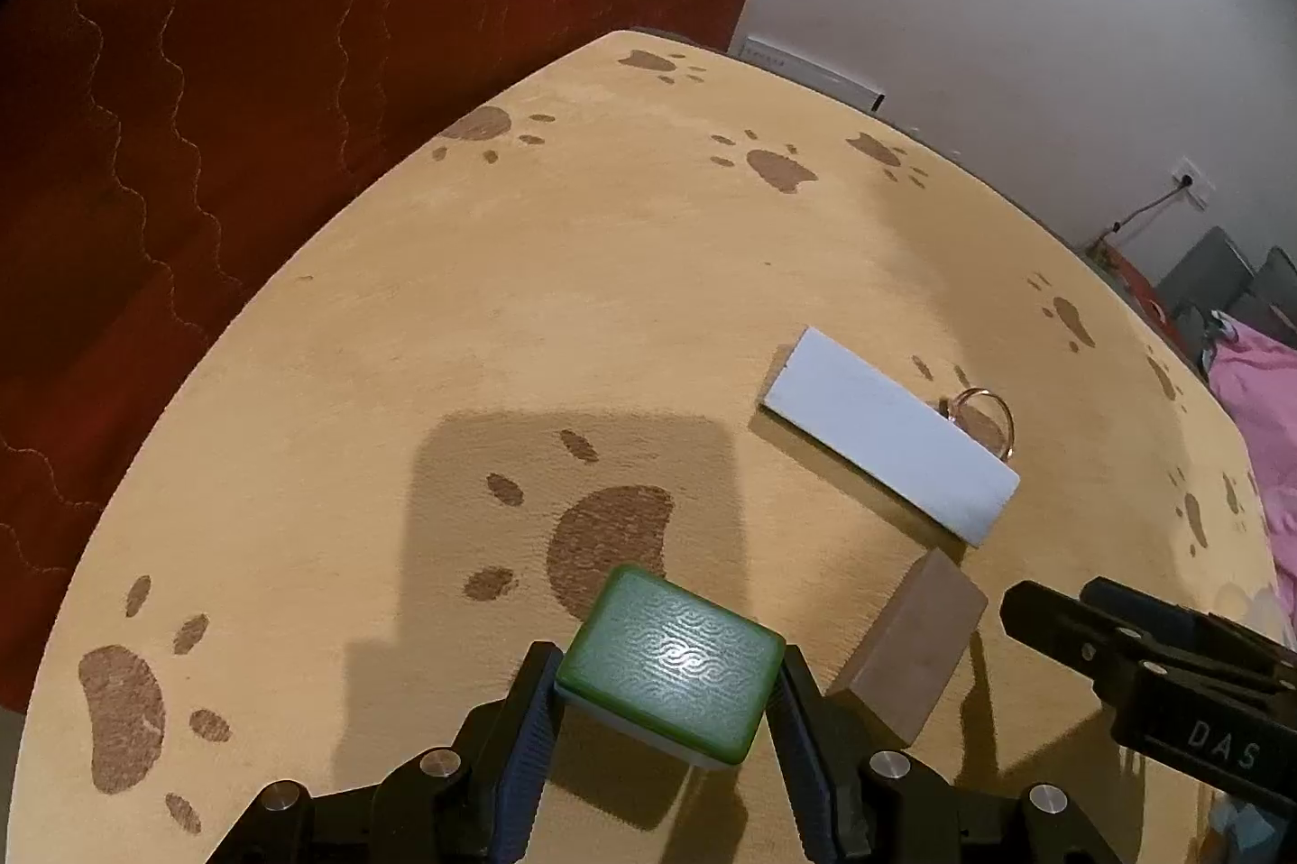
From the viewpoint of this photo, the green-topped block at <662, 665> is 0.10 meters away.
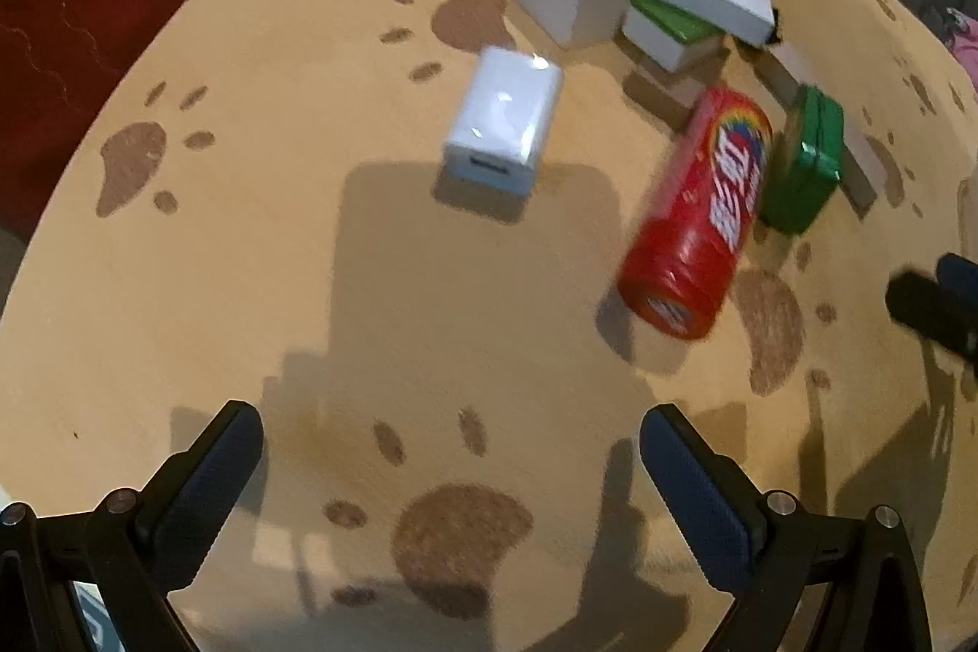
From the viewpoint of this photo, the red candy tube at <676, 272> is 0.11 meters away.
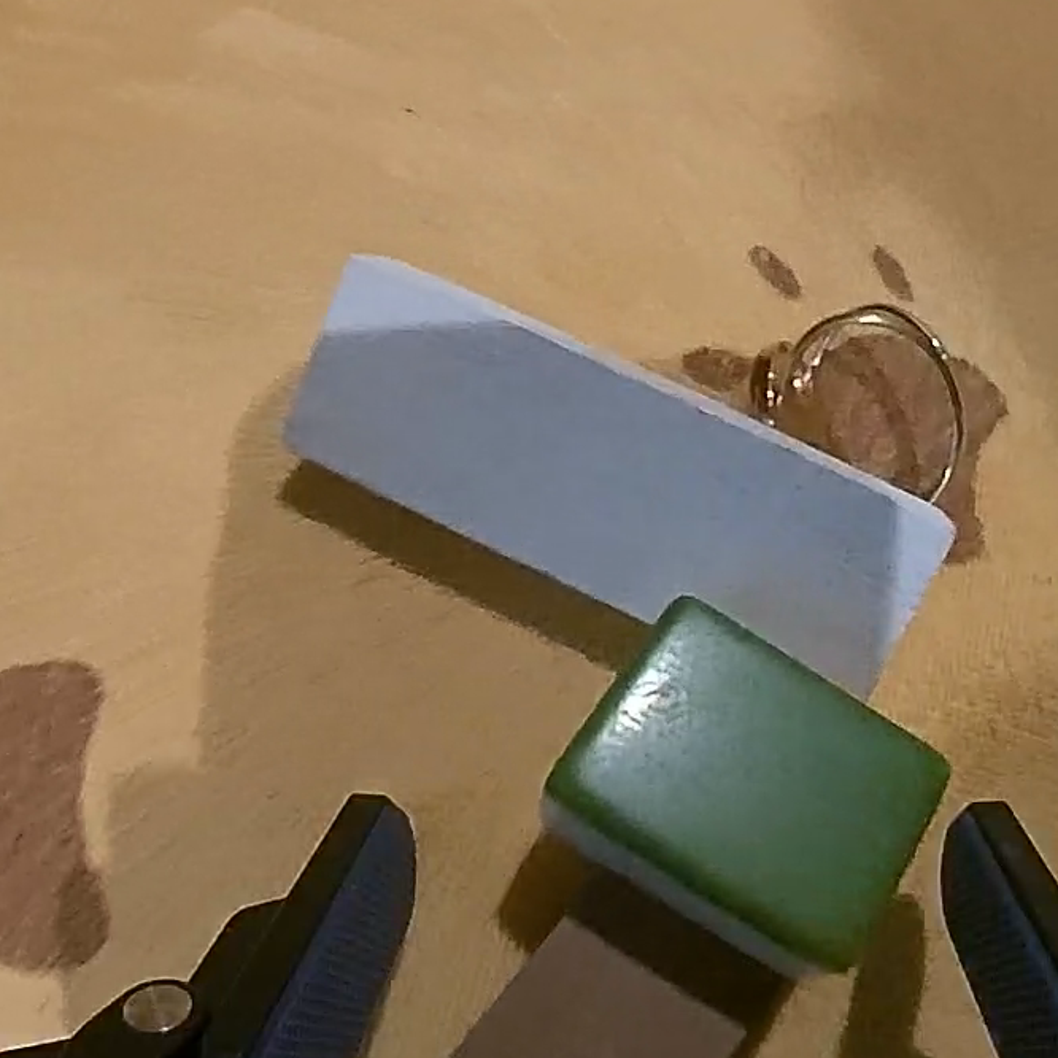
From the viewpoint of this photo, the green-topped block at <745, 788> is 0.10 meters away.
